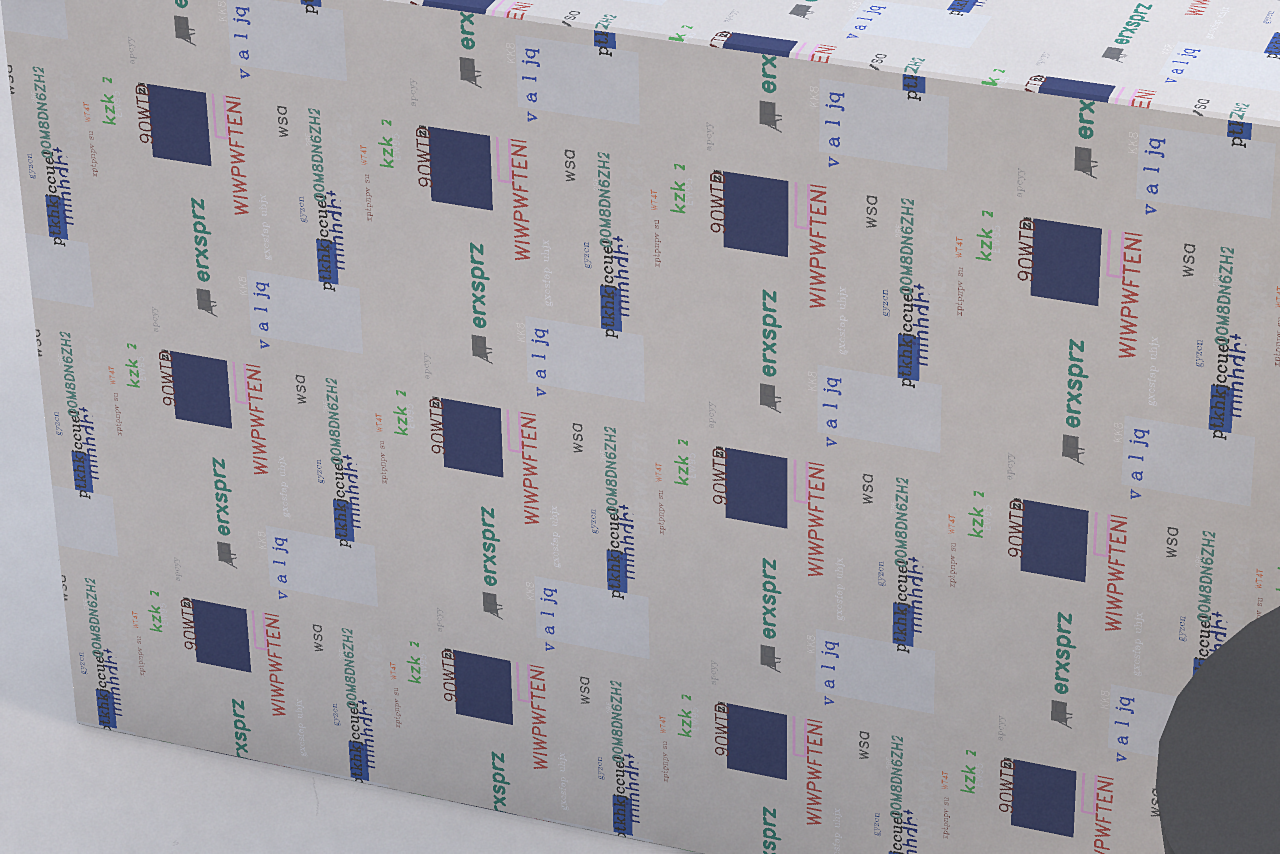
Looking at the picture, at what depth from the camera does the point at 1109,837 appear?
0.79m

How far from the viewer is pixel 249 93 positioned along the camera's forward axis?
0.78 m

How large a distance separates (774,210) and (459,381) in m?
0.08

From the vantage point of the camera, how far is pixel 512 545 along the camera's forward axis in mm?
806

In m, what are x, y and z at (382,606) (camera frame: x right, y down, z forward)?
(-0.053, 0.037, 0.826)

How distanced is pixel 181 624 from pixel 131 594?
0.01 m

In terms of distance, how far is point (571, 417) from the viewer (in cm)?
78.5

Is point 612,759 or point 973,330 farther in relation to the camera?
point 612,759

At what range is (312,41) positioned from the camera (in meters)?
0.76

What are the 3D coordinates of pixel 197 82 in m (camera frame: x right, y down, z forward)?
(-0.086, -0.067, 0.778)

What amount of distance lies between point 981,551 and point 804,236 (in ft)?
0.23

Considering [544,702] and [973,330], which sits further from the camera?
[544,702]

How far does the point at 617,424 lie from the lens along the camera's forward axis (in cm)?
78.2

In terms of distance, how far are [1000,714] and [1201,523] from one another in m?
0.06

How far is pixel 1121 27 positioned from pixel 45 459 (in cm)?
34.1

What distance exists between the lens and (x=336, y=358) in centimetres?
79.9

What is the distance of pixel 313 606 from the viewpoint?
0.83 meters

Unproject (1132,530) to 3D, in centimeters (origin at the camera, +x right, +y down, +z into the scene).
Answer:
(9.2, 1.9, 75.2)

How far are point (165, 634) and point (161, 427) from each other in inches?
2.03

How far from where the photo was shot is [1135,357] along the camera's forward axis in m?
0.73
